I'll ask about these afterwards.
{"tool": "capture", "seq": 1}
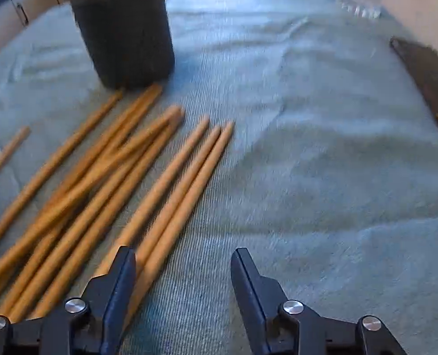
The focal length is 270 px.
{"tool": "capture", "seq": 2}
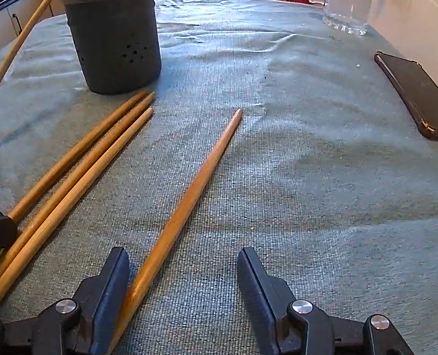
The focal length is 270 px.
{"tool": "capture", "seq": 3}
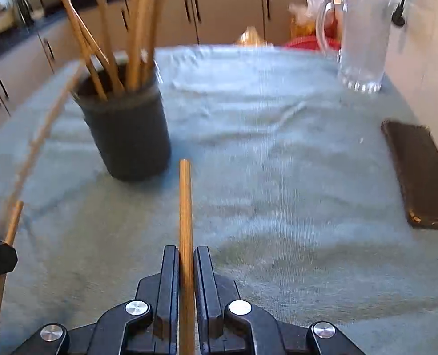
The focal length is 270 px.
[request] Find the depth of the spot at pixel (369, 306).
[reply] 16.8 cm
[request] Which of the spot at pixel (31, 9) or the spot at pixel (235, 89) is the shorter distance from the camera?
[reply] the spot at pixel (235, 89)
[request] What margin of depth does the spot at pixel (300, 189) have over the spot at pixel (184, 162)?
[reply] 9.8 cm
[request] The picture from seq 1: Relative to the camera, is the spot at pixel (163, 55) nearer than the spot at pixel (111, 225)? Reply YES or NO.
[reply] NO
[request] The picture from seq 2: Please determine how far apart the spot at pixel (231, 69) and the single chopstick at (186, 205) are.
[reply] 15.8 cm
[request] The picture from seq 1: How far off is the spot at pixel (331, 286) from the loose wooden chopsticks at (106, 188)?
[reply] 13.7 cm
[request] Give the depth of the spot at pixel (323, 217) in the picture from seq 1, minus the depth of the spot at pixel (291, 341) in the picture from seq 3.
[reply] 7.6 cm
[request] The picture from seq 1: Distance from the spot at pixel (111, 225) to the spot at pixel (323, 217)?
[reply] 12.0 cm
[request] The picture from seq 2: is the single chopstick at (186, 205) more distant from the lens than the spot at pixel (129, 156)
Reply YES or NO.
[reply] NO
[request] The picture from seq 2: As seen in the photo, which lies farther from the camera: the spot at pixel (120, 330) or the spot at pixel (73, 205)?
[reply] the spot at pixel (73, 205)
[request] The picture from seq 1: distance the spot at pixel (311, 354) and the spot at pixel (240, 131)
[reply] 14.8 cm
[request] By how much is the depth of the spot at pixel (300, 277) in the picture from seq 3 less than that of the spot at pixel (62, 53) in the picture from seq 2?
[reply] 10.2 cm
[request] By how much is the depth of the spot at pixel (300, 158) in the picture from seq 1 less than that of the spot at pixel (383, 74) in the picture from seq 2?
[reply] 9.8 cm
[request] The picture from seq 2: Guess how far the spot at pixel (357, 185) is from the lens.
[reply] 15.8 cm
